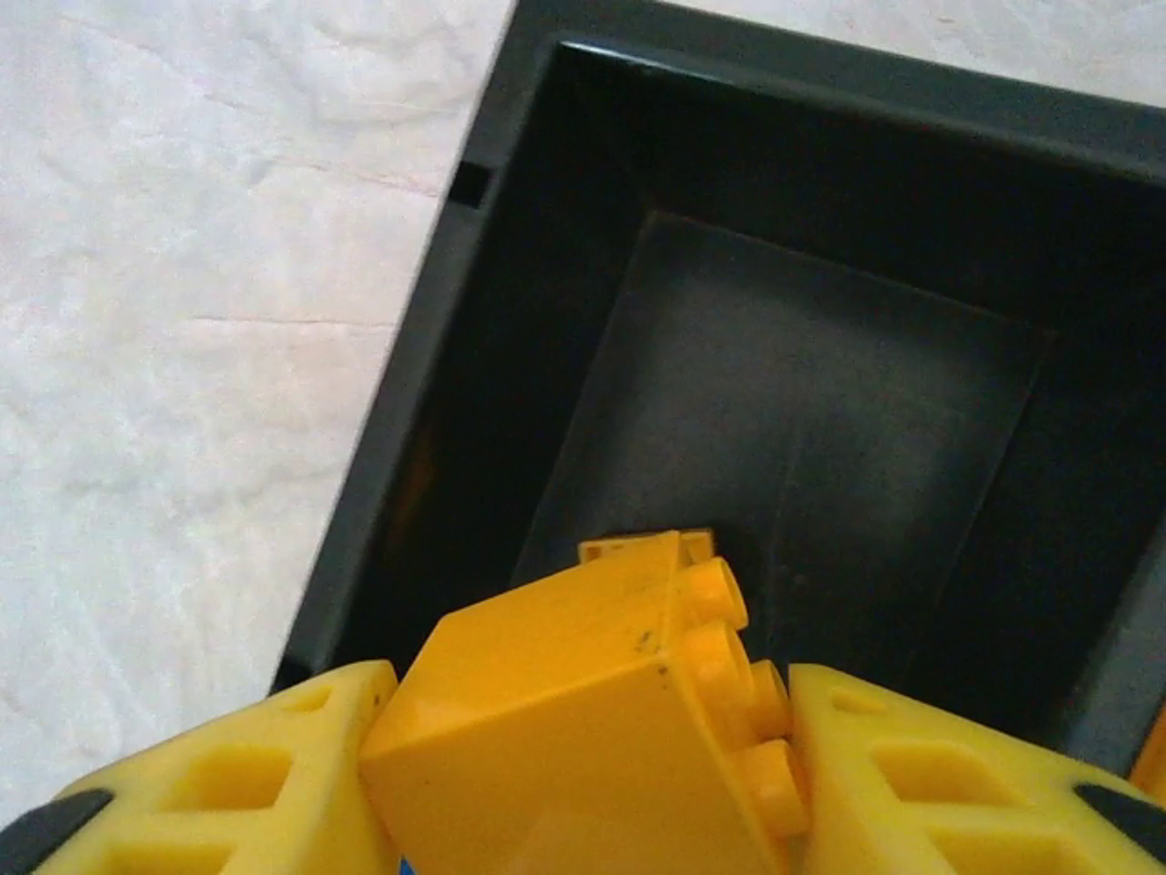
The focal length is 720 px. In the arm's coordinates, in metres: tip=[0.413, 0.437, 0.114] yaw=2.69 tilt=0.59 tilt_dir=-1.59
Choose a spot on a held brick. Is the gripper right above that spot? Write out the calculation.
Held brick: at (565, 720)
Where the gripper would land: (585, 710)
Gap right in the image ≈ 0.006 m (measured in the arm's xy plane; from this camera angle, the point appears left of the landing spot)
Gap up in the image ≈ 0.008 m
Image right, in the arm's axes = (cos(yaw), sin(yaw)) = (cos(2.69), sin(2.69)) = (-0.900, 0.436)
Image up, in the arm's axes = (-sin(yaw), cos(yaw)) = (-0.436, -0.900)
Move = gap right × image right + gap up × image up = 0.006 × (-0.900, 0.436) + 0.008 × (-0.436, -0.900) = (-0.009, -0.005) m
New position = tip + move = (0.413, 0.437) + (-0.009, -0.005) = (0.404, 0.432) m
Length of the move = √((-0.009)² + (-0.005)²) = 0.010 m
Lined up (within 0.02 m)? 0.010 < 0.02, so yes
